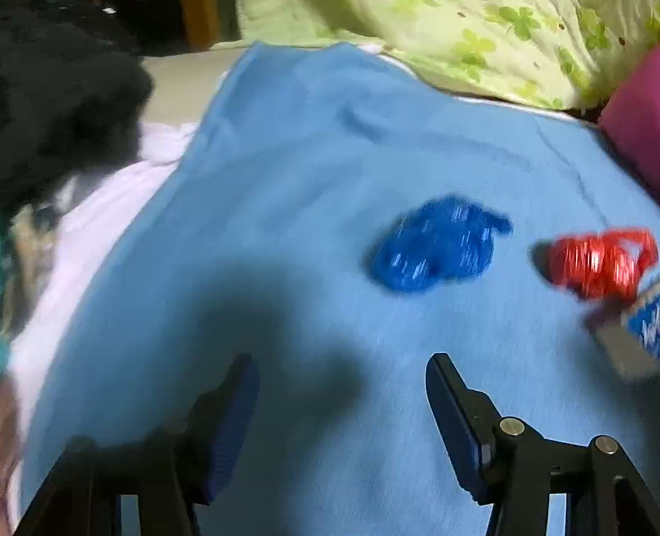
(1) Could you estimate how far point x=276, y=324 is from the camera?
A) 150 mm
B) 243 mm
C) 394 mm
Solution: B
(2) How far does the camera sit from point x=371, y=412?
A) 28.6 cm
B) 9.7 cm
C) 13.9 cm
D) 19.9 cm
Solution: D
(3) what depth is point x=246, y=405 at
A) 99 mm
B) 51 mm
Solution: A
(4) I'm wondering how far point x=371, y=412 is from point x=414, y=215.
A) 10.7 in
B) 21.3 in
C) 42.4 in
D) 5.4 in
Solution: D
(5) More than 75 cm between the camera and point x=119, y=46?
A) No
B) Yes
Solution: A
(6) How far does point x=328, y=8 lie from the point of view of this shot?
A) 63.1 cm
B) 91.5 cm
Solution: A
